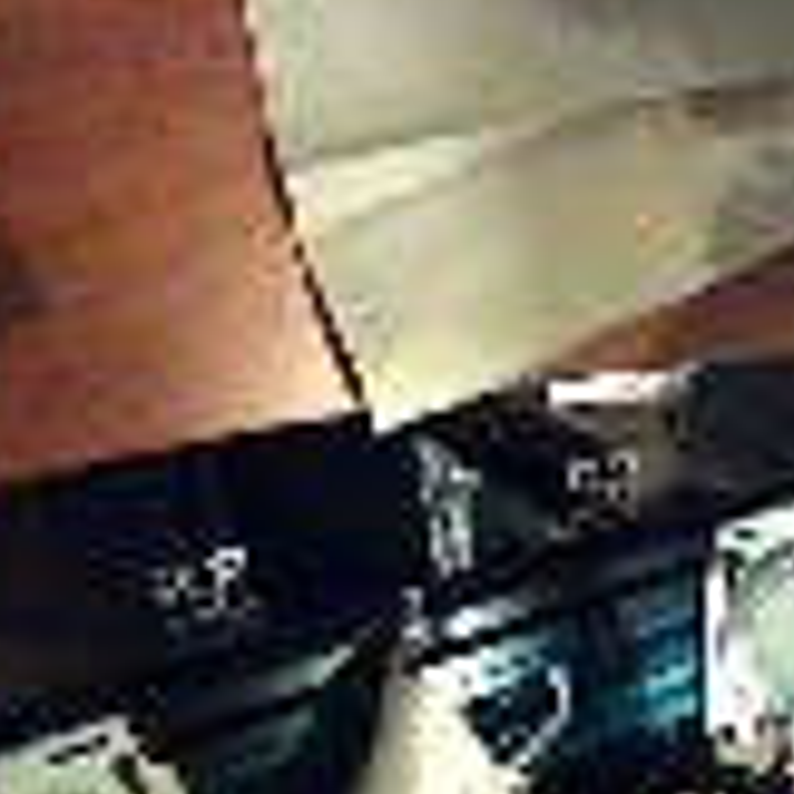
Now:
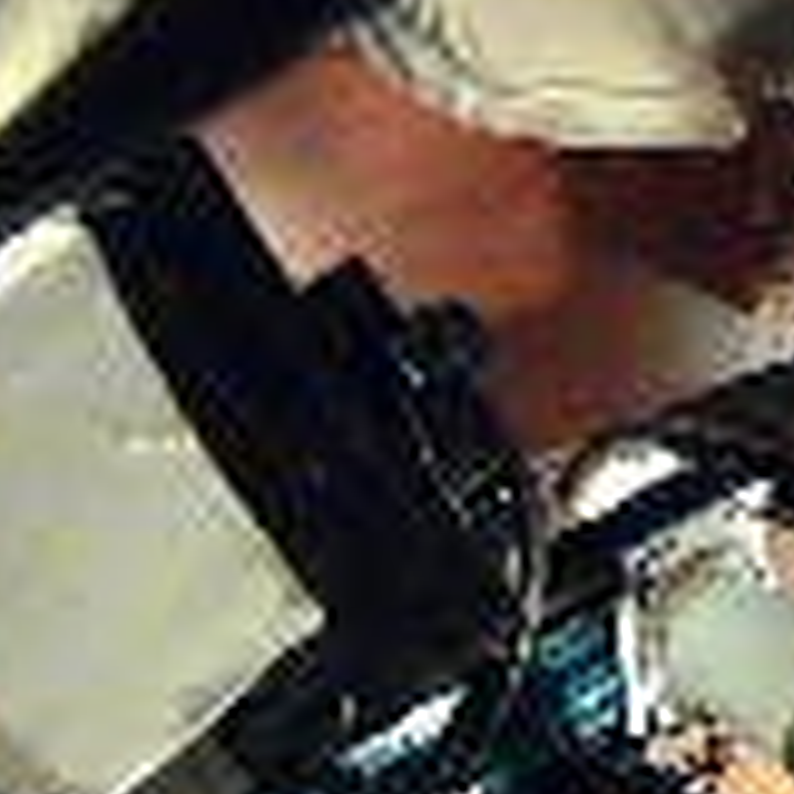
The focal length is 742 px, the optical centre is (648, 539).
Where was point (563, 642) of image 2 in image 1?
[642, 612]
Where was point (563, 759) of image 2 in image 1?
[643, 749]
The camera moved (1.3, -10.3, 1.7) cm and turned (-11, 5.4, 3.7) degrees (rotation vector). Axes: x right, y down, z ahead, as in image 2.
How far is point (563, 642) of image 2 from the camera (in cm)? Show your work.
In image 1: (642, 612)
Lens distortion: small
Without the rotation = (642, 612) rotated by (11, -5.4, -3.7) degrees = (572, 472)
Disparity in y = 472 − 642 = -170 px
Pixels from centre = 472 − 539 = -67 px
Depth = (focal length × move down − pixels from centre × move ahead) ÷ disparity = (742 × (-10.3) − (-67) × 1.7) ÷ (-170) = (-7642.6 − (-113.9)) ÷ (-170) = -7528.7 ÷ (-170) = 44.3 cm
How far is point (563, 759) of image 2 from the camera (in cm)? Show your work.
In image 1: (643, 749)
Lens distortion: small
Without the rotation = (643, 749) rotated by (11, -5.4, -3.7) degrees = (583, 604)
Disparity in y = 604 − 759 = -155 px
Pixels from centre = 604 − 539 = 65 px
Depth = (focal length × move down − pixels from centre × move ahead) ÷ disparity = (742 × (-10.3) − 65 × 1.7) ÷ (-155) = (-7642.6 − 110.5) ÷ (-155) = -7753.1 ÷ (-155) = 50.0 cm
